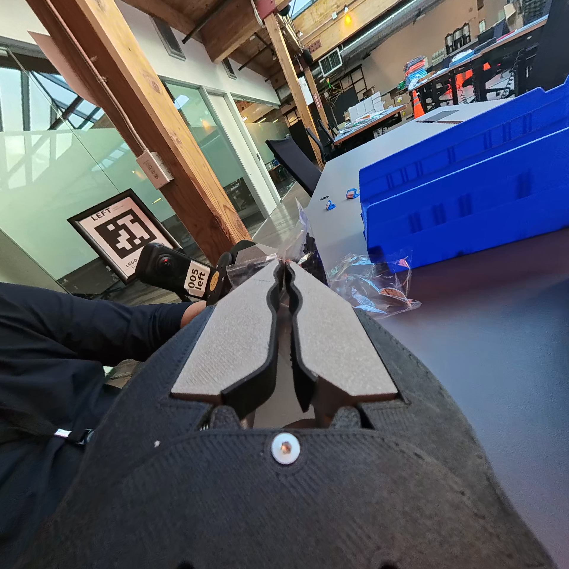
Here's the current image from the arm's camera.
Question: So is the blue bin located at x=461, y=191 further from the camera than 15 inches, would you say? (Y/N)
Answer: N

Question: From the camera's point of view, is pixel x=535, y=250 more than 6 inches away? (Y/N)
Answer: Y

Question: Depth to pixel x=483, y=83, please. Answer in inches. No need to be exact.
Answer: Approx. 140 inches

Question: Any idea how far pixel x=483, y=83 is from the blue bin located at x=461, y=191 in inches? No need to be exact.
Answer: Approx. 205 inches

Question: Between pixel x=219, y=390 and pixel x=507, y=21, which is nearer the lens?
Answer: Pixel x=219, y=390

Question: Tell me if pixel x=191, y=214 is beyond 90 inches from the camera. (Y/N)
Answer: N

